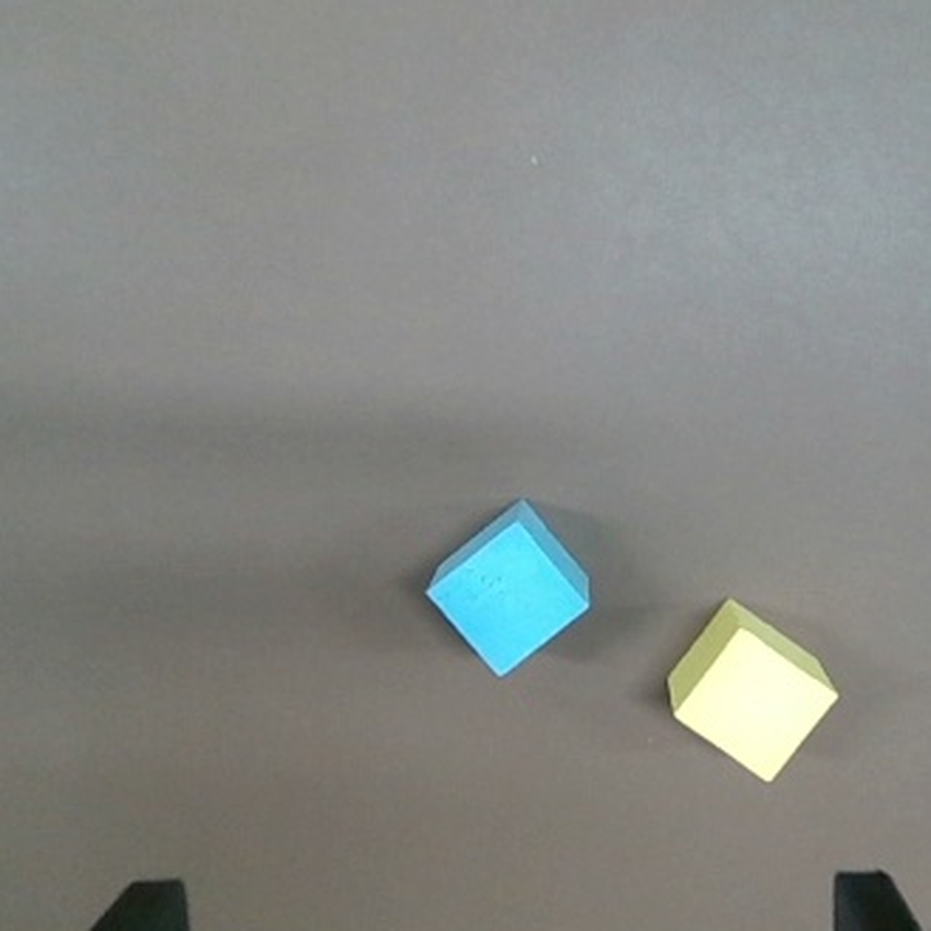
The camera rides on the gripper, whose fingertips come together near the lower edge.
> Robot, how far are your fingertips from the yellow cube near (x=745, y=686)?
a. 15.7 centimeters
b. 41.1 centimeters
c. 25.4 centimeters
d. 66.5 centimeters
b. 41.1 centimeters
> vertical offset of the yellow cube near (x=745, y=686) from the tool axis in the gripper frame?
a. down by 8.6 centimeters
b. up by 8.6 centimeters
a. down by 8.6 centimeters
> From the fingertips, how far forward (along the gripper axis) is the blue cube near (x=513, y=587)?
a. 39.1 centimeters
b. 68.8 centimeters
a. 39.1 centimeters
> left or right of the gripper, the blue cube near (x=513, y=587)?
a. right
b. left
b. left
